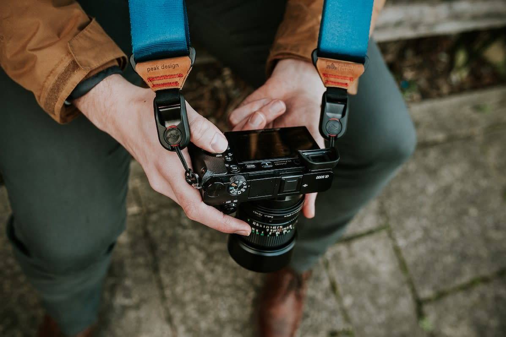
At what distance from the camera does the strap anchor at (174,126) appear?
50.0 centimetres
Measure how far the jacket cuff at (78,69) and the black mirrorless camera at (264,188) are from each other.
18.4 centimetres
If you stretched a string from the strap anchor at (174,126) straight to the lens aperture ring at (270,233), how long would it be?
12.8 centimetres
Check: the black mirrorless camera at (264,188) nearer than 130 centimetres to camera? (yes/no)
yes
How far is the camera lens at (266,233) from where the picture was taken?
55.3 centimetres
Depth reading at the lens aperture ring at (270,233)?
55.3 centimetres
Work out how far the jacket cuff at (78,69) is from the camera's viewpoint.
54.0 centimetres
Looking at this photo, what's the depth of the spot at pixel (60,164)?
59.1 centimetres
